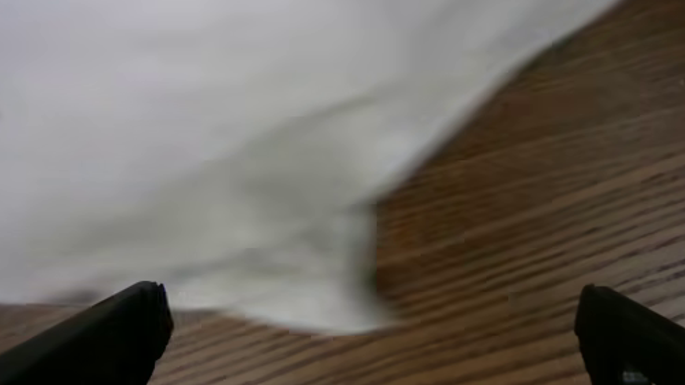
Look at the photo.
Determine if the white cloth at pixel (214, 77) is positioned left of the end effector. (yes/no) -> Yes.
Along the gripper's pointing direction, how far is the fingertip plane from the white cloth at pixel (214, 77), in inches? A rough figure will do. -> 4 inches.
